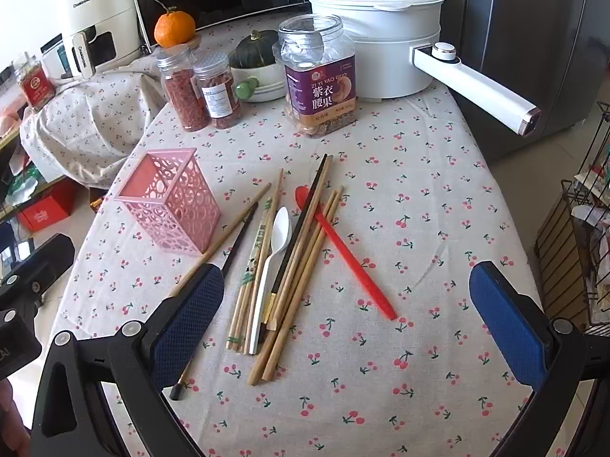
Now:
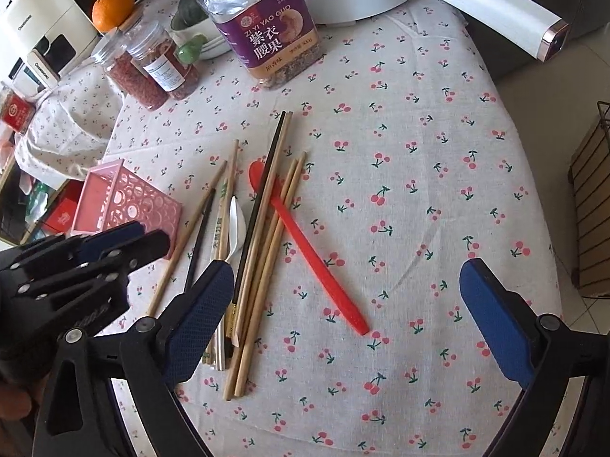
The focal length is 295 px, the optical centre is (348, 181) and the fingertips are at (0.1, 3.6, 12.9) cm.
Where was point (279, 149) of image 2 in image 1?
[322, 181]
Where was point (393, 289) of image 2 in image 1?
[414, 286]
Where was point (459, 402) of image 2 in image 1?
[474, 374]
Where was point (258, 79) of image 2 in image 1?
[304, 126]
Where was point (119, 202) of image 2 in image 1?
[183, 182]
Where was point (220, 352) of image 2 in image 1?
[253, 337]
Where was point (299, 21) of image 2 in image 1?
[348, 88]
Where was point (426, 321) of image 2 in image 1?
[441, 309]
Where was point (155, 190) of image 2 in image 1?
[207, 188]
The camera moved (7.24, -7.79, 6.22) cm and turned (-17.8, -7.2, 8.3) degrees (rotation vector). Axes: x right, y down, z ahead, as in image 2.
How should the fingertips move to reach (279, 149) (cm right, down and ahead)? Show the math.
In image 1: (322, 181)
Lens distortion: small
With the camera's turn undone = (322, 181) rotated by (17.8, 7.2, -8.3) degrees = (352, 88)
Disparity in x = 352 - 279 = 73 px
Pixels from centre = 352 - 348 = 4 px
Depth = (focal length × move right - pixels from centre × move ahead) / disparity = (295 × 7.24 - 4 × 6.22) / 73 = (2135.8 - 24.88) / 73 = 2110.92 / 73 = 28.9 cm
Right of the camera = (x - centre x) × depth / focal length = (279 - 348) × 28.9 / 295 = -6.8 cm
Down from the camera = (y - centre y) × depth / focal length = (149 - 181) × 28.9 / 295 = -3.1 cm
Offset = (right, down, depth) - fingertips = (-6.8, -3.1, 28.9) - (0.1, 3.6, 12.9) = (-6.9, -6.7, 16.0) cm
Would the fingertips close on that exact spot? no
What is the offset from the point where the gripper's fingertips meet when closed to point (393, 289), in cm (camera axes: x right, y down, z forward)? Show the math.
In image 1: (414, 286)
Lens distortion: small
With the camera's turn undone = (414, 286) rotated by (17.8, 7.2, -8.3) degrees = (458, 180)
Disparity in y = 180 - 289 = -109 px
Pixels from centre = 180 - 181 = -1 px
Depth = (focal length × move down - pixels from centre × move ahead) / disparity = (295 × (-7.79) - (-1) × 6.22) / (-109) = (-2298.05 - (-6.22)) / (-109) = -2291.83 / (-109) = 21.0 cm
Right of the camera ≈ 3.4 cm
Down from the camera ≈ 8.2 cm
Offset = (right, down, depth) - fingertips = (3.4, 8.2, 21.0) - (0.1, 3.6, 12.9) = (3.3, 4.6, 8.1) cm
Would the fingertips close on that exact spot? no
